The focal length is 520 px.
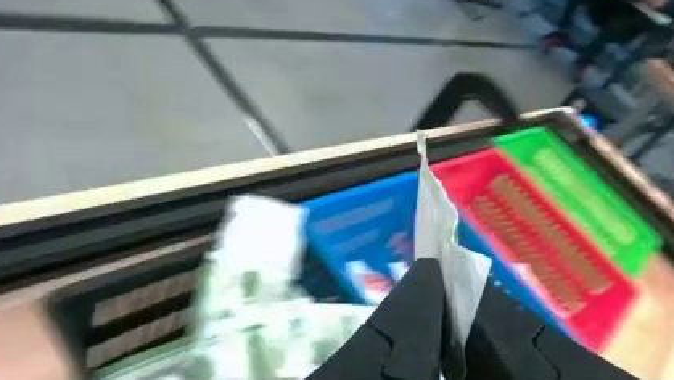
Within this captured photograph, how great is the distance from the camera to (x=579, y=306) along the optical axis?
374mm

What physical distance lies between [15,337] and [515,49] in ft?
13.42

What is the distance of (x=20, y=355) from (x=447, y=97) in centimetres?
46.9

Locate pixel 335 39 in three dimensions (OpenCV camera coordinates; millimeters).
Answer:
(-1, -745, 2603)

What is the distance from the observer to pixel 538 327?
0.231 ft

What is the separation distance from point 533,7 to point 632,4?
88.2cm

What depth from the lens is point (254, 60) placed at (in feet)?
6.95

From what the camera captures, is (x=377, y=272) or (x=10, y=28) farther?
(x=10, y=28)

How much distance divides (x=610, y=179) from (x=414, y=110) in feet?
6.17

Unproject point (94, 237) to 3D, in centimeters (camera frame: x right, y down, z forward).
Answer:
(-10.6, 2.1, 24.2)

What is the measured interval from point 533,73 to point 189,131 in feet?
9.32

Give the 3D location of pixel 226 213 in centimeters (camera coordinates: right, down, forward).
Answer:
(-5.9, 1.3, 28.9)

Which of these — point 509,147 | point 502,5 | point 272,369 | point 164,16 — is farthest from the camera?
point 502,5

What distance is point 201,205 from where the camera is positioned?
0.28 meters

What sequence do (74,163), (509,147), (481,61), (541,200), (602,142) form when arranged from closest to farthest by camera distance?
(541,200) < (509,147) < (602,142) < (74,163) < (481,61)

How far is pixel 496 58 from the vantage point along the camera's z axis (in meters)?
3.51

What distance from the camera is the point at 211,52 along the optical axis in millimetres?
2026

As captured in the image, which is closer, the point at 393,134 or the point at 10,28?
the point at 10,28

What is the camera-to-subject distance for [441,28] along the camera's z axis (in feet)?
11.39

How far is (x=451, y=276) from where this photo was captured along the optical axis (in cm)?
9.0

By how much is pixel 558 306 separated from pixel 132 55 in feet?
5.67

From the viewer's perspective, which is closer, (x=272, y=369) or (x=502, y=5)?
(x=272, y=369)

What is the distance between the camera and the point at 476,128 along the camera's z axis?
515 millimetres
